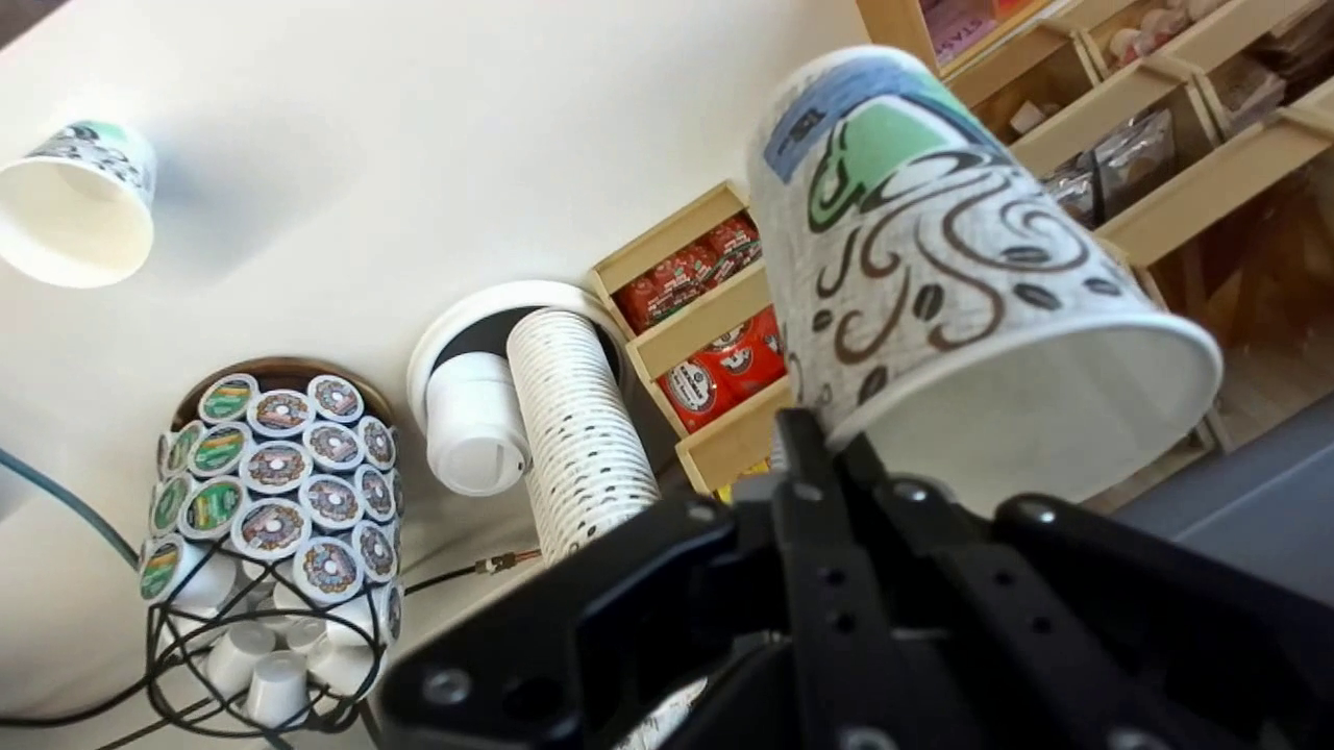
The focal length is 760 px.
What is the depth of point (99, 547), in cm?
74.6
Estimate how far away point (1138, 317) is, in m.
0.128
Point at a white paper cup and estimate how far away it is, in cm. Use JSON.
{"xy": [917, 250], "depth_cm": 14.6}
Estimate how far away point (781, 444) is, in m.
0.152
